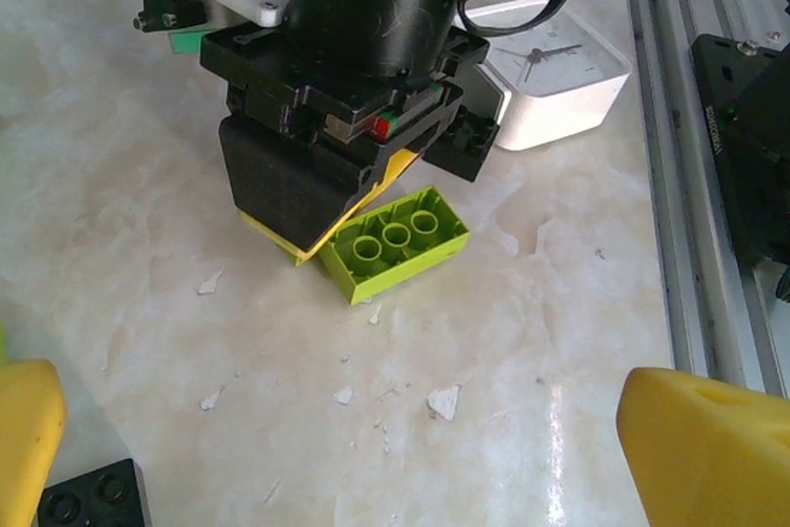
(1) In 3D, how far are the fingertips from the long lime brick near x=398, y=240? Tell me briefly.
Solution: 7.0 inches from the fingertips.
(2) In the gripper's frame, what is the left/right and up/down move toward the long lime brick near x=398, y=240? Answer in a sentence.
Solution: You'd move 1.1 inches right and 2.7 inches down.
